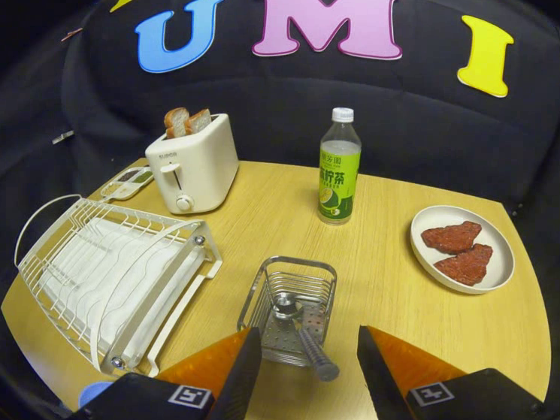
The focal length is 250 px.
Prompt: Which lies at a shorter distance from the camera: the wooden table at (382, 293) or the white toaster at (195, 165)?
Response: the wooden table

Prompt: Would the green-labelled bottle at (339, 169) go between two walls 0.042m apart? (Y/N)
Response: N

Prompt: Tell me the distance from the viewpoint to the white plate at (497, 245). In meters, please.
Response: 0.341m

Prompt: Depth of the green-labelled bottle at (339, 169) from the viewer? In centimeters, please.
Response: 33.0cm

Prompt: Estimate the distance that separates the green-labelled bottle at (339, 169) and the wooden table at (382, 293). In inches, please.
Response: 7.9in

